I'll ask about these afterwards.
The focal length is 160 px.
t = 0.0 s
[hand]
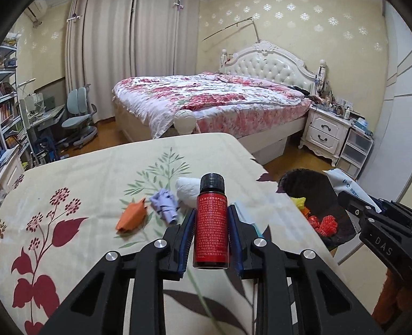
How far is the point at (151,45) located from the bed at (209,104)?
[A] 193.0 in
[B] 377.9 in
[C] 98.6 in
[C] 98.6 in
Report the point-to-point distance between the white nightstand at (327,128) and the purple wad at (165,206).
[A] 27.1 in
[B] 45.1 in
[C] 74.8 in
[C] 74.8 in
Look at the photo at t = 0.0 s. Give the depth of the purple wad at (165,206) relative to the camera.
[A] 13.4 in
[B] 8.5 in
[B] 8.5 in
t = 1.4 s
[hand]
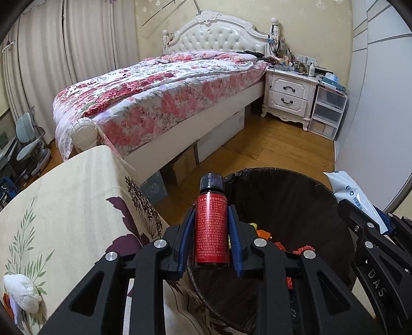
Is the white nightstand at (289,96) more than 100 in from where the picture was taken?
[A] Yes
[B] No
[B] No
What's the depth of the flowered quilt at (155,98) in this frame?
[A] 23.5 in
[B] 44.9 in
[A] 23.5 in
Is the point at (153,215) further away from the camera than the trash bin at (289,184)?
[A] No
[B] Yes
[B] Yes
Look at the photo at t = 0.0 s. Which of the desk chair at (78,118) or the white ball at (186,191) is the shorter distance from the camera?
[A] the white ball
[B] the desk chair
[A] the white ball
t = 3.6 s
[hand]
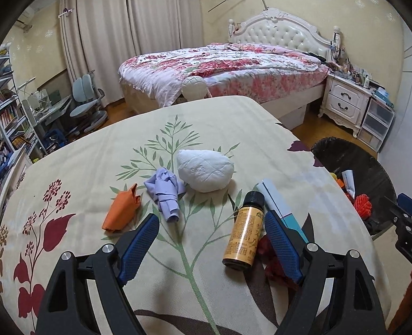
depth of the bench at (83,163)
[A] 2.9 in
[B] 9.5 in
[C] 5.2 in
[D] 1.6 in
[B] 9.5 in
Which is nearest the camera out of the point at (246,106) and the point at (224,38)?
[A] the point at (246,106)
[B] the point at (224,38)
[A] the point at (246,106)
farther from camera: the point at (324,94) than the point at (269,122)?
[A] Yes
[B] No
[A] Yes
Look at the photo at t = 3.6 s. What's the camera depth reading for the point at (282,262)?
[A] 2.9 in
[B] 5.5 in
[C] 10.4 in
[A] 2.9 in
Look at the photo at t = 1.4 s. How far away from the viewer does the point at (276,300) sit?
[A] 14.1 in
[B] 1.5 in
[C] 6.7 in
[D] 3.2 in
[B] 1.5 in
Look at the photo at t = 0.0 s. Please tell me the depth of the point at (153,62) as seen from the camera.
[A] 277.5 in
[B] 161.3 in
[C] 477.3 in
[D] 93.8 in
[D] 93.8 in
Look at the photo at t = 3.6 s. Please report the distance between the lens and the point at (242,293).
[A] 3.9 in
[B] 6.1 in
[A] 3.9 in
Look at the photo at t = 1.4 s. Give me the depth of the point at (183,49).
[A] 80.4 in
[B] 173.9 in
[A] 80.4 in
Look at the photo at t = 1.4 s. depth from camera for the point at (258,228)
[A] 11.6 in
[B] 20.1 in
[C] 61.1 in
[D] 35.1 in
[A] 11.6 in
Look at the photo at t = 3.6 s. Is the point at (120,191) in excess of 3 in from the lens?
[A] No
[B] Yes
[B] Yes
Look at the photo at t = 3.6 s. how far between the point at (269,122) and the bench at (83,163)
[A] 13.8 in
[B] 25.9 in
[A] 13.8 in
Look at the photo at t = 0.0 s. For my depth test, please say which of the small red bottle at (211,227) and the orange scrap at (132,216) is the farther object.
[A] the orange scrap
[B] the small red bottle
[A] the orange scrap
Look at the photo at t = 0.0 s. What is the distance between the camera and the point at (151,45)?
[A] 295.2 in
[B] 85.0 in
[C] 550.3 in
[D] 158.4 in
[B] 85.0 in
